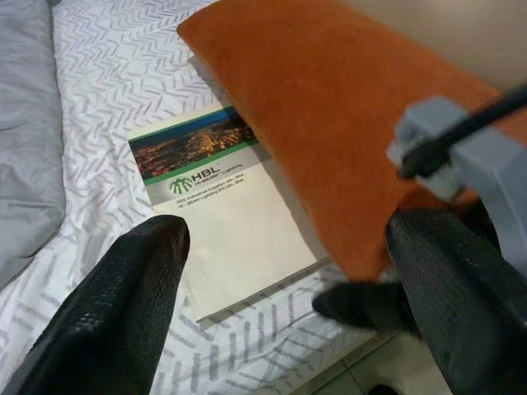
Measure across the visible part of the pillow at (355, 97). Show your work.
Real size ~ 19.2 cm
Edges: (272, 155), (424, 50)
Apparent size = sqrt((424 - 272)**2 + (155 - 50)**2) = 185 px
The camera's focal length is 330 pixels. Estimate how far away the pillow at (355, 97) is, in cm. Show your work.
Distance from the camera = focal length * real size / apparent size = 330 * 19.2 / 185 = 34.2 cm
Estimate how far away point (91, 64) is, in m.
0.59
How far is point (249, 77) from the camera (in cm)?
37.0
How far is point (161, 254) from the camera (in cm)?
7.9
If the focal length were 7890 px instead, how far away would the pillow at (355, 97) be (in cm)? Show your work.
Distance from the camera = focal length * real size / apparent size = 7890 * 19.2 / 185 = 818.9 cm
